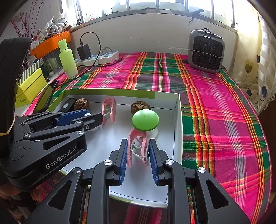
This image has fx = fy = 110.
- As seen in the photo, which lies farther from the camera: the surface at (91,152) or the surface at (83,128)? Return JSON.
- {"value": "surface at (91,152)"}
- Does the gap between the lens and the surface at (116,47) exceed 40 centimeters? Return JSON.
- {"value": true}
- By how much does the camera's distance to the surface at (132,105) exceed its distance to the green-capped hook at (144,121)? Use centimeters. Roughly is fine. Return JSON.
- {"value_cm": 3}
